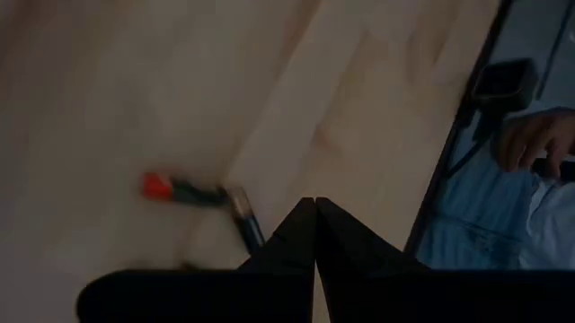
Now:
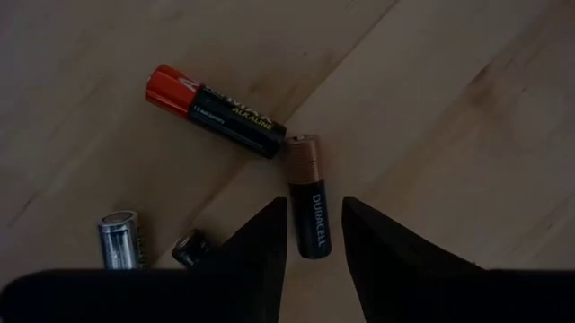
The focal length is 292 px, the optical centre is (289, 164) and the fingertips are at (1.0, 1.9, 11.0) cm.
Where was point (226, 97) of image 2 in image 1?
[190, 184]
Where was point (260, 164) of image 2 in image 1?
[215, 210]
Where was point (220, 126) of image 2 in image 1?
[190, 197]
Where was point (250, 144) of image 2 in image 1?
[207, 204]
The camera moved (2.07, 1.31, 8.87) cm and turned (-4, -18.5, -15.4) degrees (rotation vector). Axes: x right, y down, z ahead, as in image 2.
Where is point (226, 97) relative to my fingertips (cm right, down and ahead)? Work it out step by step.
Match in image 1: (190, 184)
Lens distortion: small
Without the rotation = (190, 184) rotated by (4, 18.5, 15.4) degrees = (288, 150)
Disparity in x = 288 - 226 = 62 px
Pixels from centre = 288 - 289 = -1 px
Depth = (focal length · move right - pixels from centre · move ahead) / disparity = (292 · 2.07 - (-1) · 8.87) / 62 = (604.44 - (-8.87)) / 62 = 613.31 / 62 = 9.9 cm
Right of the camera = (x - centre x) · depth / focal length = (226 - 289) · 9.9 / 292 = -2.1 cm
Down from the camera = (y - centre y) · depth / focal length = (97 - 164) · 9.9 / 292 = -2.3 cm
Offset = (right, down, depth) - fingertips = (-2.1, -2.3, 9.9) - (1.0, 1.9, 11.0) = (-3.1, -4.2, -1.1) cm
Would the fingertips close on that exact spot? no
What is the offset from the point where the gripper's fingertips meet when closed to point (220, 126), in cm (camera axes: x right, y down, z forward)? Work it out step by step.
Match in image 1: (190, 197)
Lens distortion: small
Without the rotation = (190, 197) rotated by (4, 18.5, 15.4) degrees = (285, 162)
Disparity in x = 285 - 220 = 65 px
Pixels from centre = 285 - 289 = -4 px
Depth = (focal length · move right - pixels from centre · move ahead) / disparity = (292 · 2.07 - (-4) · 8.87) / 65 = (604.44 - (-35.48)) / 65 = 639.92 / 65 = 9.8 cm
Right of the camera = (x - centre x) · depth / focal length = (220 - 289) · 9.8 / 292 = -2.3 cm
Down from the camera = (y - centre y) · depth / focal length = (126 - 164) · 9.8 / 292 = -1.3 cm
Offset = (right, down, depth) - fingertips = (-2.3, -1.3, 9.8) - (1.0, 1.9, 11.0) = (-3.3, -3.2, -1.2) cm
Would the fingertips close on that exact spot? no
